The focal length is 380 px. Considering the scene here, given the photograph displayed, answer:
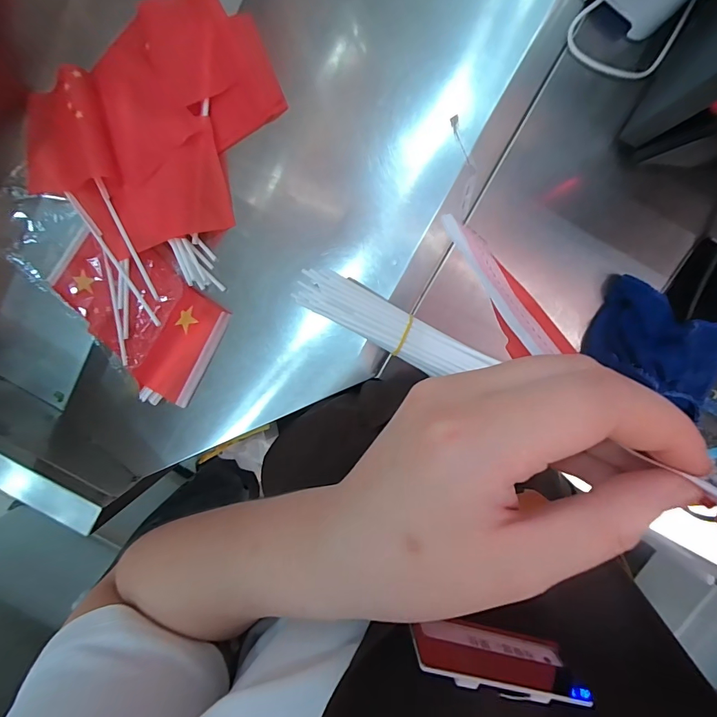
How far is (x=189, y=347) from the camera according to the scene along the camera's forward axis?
48.2cm

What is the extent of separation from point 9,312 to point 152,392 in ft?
0.857

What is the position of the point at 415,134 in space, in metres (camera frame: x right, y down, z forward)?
(0.059, -0.236, 0.404)

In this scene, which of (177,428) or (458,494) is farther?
(177,428)

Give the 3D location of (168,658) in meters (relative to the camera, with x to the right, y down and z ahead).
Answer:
(-0.093, 0.148, 0.189)

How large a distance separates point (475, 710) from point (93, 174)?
599mm

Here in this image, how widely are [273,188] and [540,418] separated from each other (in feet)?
1.432

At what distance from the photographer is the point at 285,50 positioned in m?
0.442

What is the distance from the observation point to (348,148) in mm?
427

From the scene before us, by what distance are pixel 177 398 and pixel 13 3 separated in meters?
0.482

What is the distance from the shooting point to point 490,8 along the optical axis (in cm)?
38.4

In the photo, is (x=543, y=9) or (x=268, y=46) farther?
(x=268, y=46)

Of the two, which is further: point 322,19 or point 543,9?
point 322,19

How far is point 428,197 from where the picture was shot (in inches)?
15.67

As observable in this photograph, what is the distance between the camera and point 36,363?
57.7cm

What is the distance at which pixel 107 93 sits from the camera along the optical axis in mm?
456

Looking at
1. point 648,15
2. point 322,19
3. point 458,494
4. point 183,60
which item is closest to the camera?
point 458,494

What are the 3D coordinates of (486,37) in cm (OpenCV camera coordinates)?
(12.8, -32.3, 38.6)

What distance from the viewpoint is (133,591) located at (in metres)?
0.211

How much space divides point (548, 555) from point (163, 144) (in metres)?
0.547

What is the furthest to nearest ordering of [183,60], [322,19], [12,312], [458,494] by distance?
[12,312] > [183,60] > [322,19] > [458,494]

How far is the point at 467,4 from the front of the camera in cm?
39.0

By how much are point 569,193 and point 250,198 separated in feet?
1.149
